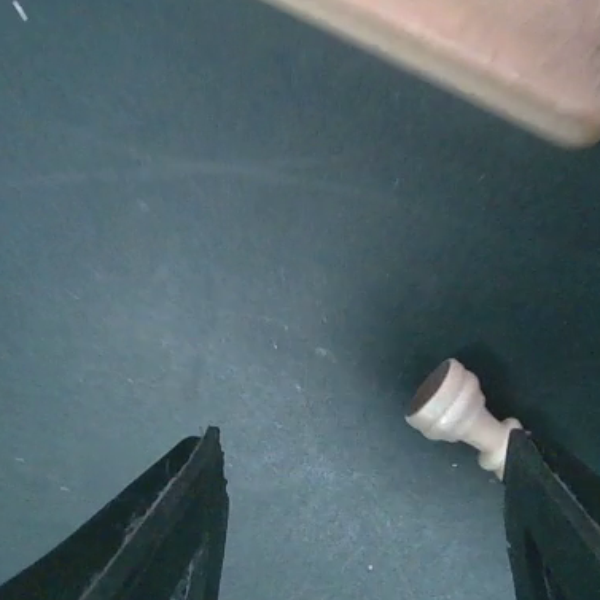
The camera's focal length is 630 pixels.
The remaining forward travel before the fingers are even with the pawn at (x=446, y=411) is 22 mm.
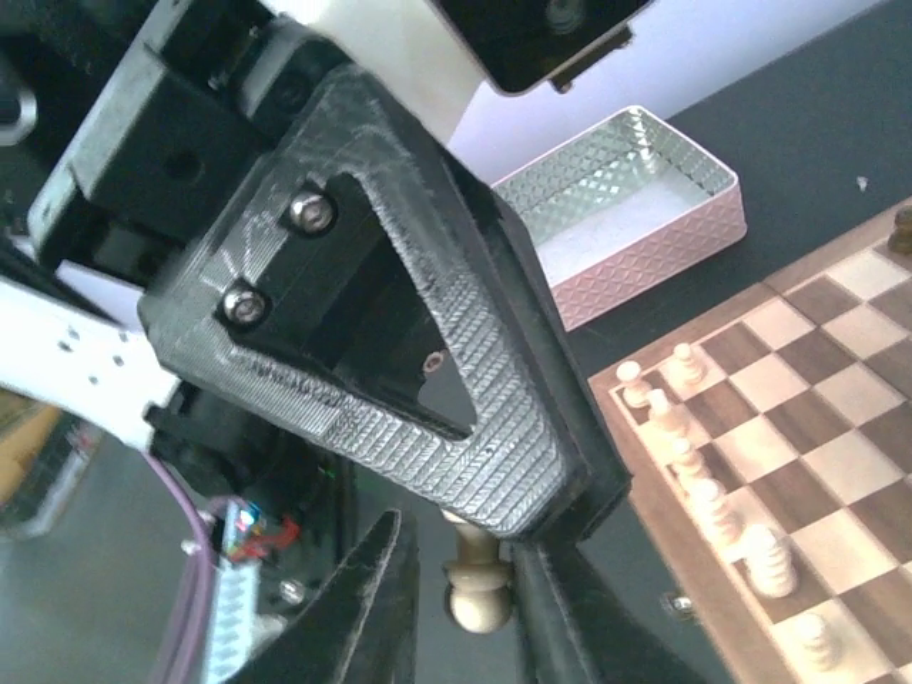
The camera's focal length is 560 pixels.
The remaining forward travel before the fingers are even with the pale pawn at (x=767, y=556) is 94 mm.
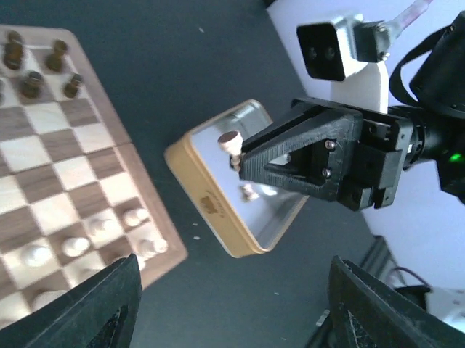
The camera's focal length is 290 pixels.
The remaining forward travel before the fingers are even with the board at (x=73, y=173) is 165 mm.
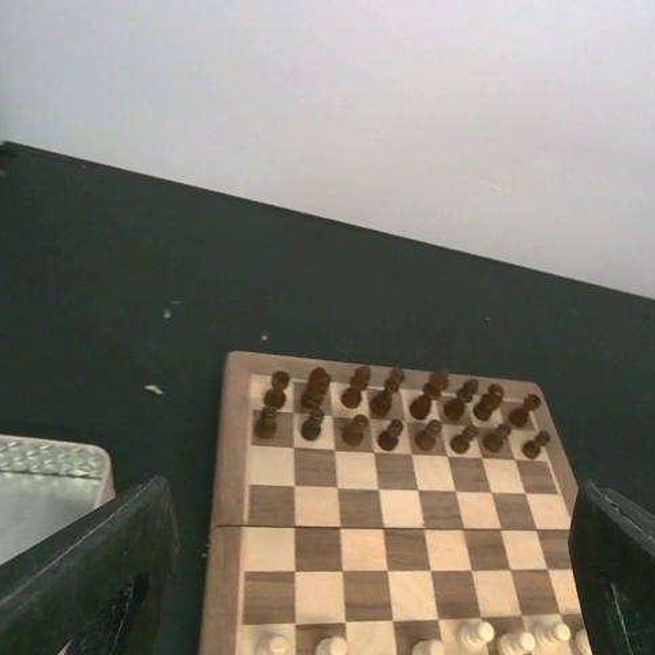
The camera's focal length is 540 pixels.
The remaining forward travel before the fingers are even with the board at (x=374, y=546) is 187 mm.
